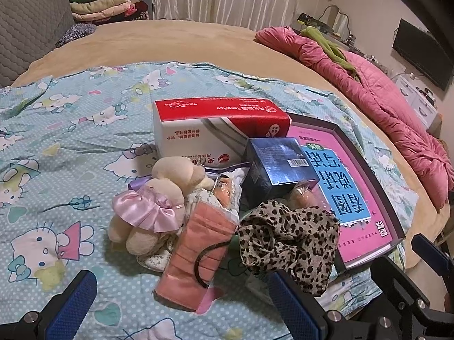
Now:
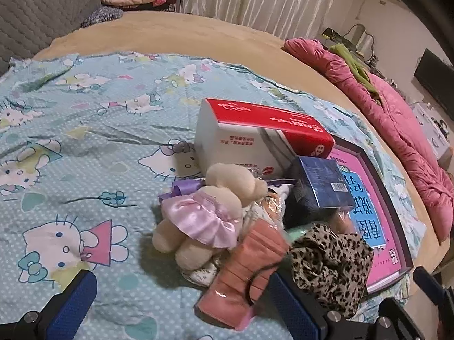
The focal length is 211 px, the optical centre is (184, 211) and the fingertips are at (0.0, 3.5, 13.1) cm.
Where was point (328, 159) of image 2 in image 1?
[289, 138]
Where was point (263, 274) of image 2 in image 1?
[209, 254]
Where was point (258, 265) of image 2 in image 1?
[201, 246]
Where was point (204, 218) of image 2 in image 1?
[144, 208]
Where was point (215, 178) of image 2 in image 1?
[156, 172]
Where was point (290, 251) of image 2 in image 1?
[238, 230]
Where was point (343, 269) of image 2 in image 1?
[302, 243]
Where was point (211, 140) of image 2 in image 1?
[161, 138]
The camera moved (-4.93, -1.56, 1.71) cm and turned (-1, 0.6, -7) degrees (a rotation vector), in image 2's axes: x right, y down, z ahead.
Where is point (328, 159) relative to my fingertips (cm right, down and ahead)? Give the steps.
Match in image 1: (289, 138)
Lens distortion: too large to triangulate
Estimated depth ≈ 22.6 cm
Right of the camera ≈ 19.2 cm
Down from the camera ≈ -6.9 cm
From the fingertips = (right, down, depth) − fingertips = (19.2, -6.9, 22.6) − (0.0, 3.5, 13.1) = (19.2, -10.4, 9.5) cm
Would closing now pinch that exact spot? no
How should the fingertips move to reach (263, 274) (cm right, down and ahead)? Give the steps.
Match in image 1: (209, 254)
Lens distortion: too large to triangulate
Estimated depth ≈ 15.9 cm
Right of the camera ≈ 6.5 cm
Down from the camera ≈ 5.1 cm
From the fingertips = (right, down, depth) − fingertips = (6.5, 5.1, 15.9) − (0.0, 3.5, 13.1) = (6.5, 1.6, 2.8) cm
Would closing now pinch that exact spot? no
